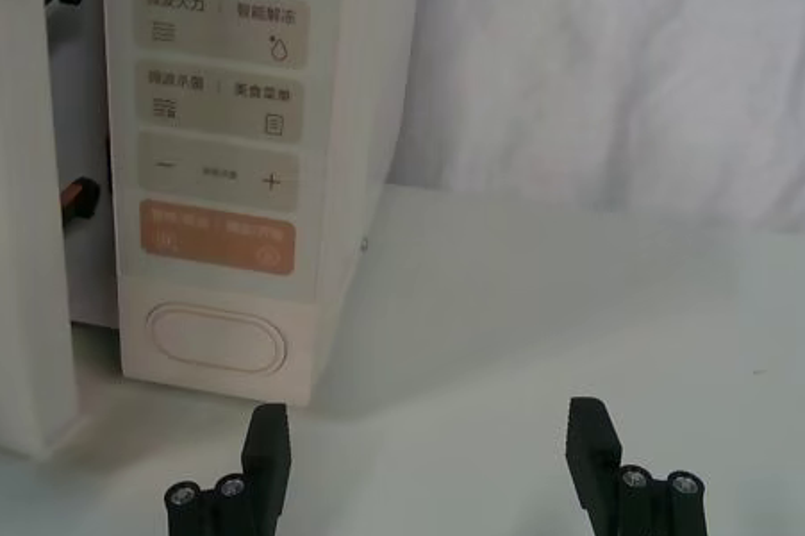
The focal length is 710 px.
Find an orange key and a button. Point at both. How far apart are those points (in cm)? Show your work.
Orange key: at (220, 240), depth ≈ 25.8 cm
Button: at (215, 338), depth ≈ 27.8 cm
Gap across the image ≈ 4.1 cm
Depth gap = 27.8 − 25.8 = 2.0 cm
Straight-line distance = √(gap across the image² + depth gap²) = √(4.1² + 2.0²) = 4.6 cm
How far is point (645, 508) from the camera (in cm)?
14.3
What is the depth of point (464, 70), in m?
0.574
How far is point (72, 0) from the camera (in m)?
0.236
